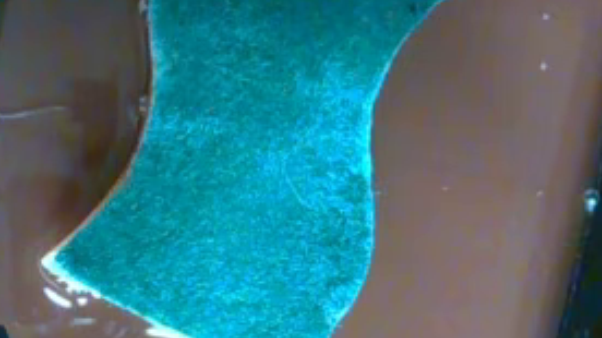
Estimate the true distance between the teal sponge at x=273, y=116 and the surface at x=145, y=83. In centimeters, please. approx. 3.7 cm
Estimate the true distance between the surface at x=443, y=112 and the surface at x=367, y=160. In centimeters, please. approx. 3.3 cm
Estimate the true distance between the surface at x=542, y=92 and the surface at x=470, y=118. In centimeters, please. approx. 2.4 cm
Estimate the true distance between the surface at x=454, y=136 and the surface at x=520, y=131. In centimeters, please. approx. 2.0 cm
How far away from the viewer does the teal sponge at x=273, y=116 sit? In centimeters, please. approx. 16.9 cm
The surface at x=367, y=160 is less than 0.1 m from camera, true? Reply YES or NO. NO
